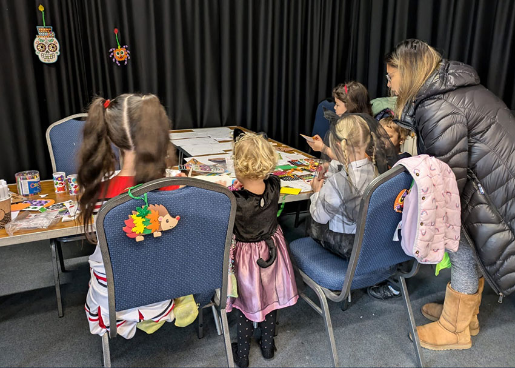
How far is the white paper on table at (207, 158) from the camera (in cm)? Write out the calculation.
Edges: (186, 161), (231, 156)
True span ~ 27.4 cm
Span in the image = sqrt((231 - 186)**2 + (161 - 156)**2) = 45 px
Focal length ~ 430 px
Distance = focal length * true span / span in the image = 430 * 27.4 / 45 = 261.8 cm
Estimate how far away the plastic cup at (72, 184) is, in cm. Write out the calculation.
Edges: (71, 174), (73, 195)
True span ~ 9.8 cm
Span in the image = sqrt((73 - 71)**2 + (195 - 174)**2) = 21 px
Distance = focal length * true span / span in the image = 430 * 9.8 / 21 = 200.7 cm
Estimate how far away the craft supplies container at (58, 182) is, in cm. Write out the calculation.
Edges: (58, 171), (60, 193)
True span ~ 10.3 cm
Span in the image = sqrt((60 - 58)**2 + (193 - 171)**2) = 22 px
Distance = focal length * true span / span in the image = 430 * 10.3 / 22 = 201.3 cm
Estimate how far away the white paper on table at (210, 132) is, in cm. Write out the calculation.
Edges: (195, 132), (233, 130)
True span ~ 30.1 cm
Span in the image = sqrt((233 - 195)**2 + (132 - 130)**2) = 38 px
Distance = focal length * true span / span in the image = 430 * 30.1 / 38 = 340.6 cm
